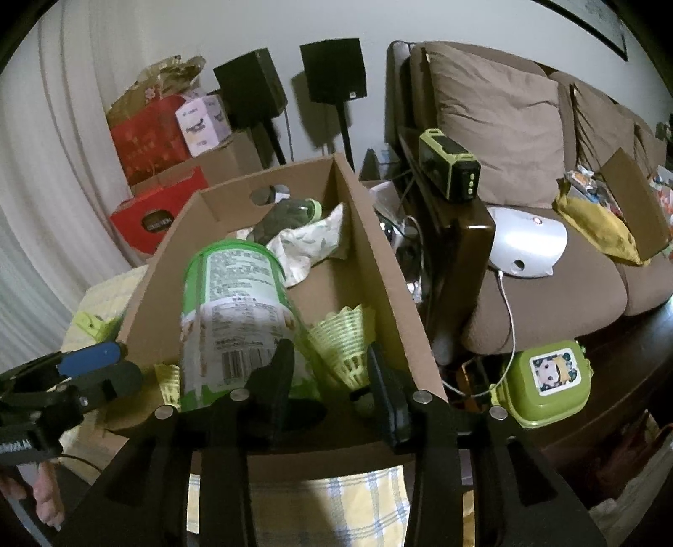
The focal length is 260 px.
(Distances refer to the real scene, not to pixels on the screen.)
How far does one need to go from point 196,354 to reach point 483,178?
75.9 cm

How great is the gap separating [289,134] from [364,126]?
0.301 m

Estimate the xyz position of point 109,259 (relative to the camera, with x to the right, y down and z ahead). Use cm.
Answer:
(-58.0, -5.3, 50.3)

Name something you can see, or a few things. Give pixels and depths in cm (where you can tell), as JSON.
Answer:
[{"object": "canister", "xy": [235, 295], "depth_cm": 16.5}, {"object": "sofa", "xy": [547, 295], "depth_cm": 40.9}, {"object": "patterned cloth", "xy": [311, 244], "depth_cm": 26.1}, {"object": "dark green bottle", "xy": [290, 214], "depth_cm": 25.5}, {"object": "green lunch box", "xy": [547, 382]}]

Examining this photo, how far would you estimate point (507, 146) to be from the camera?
0.539m

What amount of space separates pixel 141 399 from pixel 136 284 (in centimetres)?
29.9

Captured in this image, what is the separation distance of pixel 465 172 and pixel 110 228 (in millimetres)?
855

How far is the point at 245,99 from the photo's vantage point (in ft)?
1.860

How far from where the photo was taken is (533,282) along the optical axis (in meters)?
0.427

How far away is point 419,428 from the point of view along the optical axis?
0.066 m

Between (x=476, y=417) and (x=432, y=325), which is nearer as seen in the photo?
(x=476, y=417)

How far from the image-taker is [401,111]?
77.6cm

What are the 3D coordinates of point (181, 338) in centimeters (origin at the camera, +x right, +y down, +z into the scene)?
(-10.1, 4.0, 15.4)

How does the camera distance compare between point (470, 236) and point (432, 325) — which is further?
point (432, 325)

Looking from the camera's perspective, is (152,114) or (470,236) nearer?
(470,236)

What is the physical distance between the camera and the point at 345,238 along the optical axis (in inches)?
11.17

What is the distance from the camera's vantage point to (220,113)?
0.611m

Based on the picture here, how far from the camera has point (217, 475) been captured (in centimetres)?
4.4
